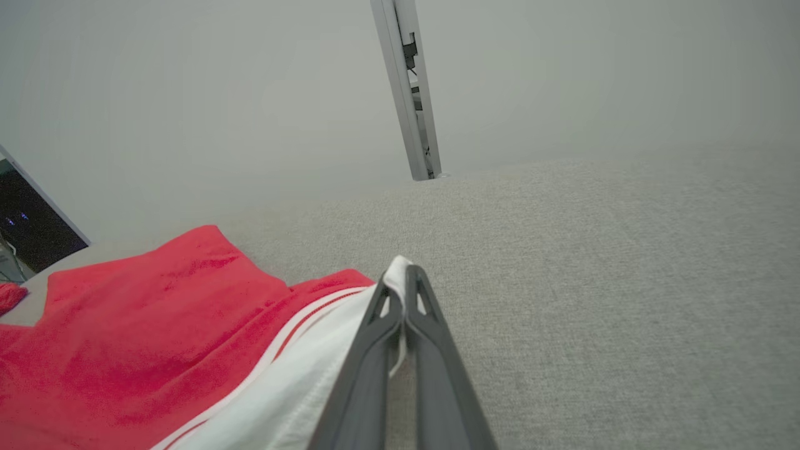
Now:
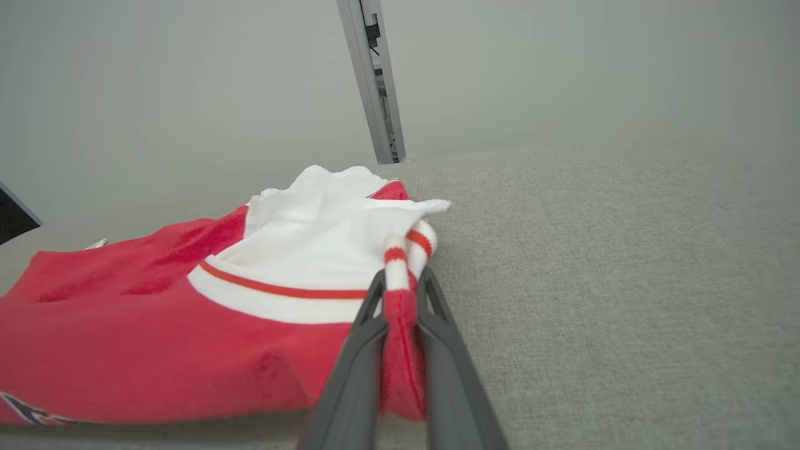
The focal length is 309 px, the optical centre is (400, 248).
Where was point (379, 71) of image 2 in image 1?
[415, 89]
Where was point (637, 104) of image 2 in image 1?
[686, 110]
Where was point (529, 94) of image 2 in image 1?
[570, 104]
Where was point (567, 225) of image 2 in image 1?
[646, 238]
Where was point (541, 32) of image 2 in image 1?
[582, 41]
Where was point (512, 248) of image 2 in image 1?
[590, 264]
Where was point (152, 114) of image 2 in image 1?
[196, 137]
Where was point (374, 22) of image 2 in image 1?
[411, 41]
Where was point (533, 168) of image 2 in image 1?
[593, 178]
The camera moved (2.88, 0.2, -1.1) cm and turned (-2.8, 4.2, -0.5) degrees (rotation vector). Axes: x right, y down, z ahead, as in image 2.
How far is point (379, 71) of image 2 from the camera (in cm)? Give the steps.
In image 1: (415, 89)
Lens distortion: small
Corrected for the turn = (415, 89) rotated by (2.8, -4.2, 0.5) degrees = (394, 70)
Shift in x = 394 − 379 = 15 px
Pixels from centre = 394 − 400 = -6 px
Depth = (focal length × move right − pixels from centre × move ahead) / shift = (309 × 2.88 − (-6) × (-1.1)) / 15 = (889.92 − 6.6) / 15 = 883.32 / 15 = 58.9 cm
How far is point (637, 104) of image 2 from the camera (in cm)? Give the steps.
In image 1: (686, 110)
Lens distortion: too large to triangulate
Depth ≈ 57.4 cm
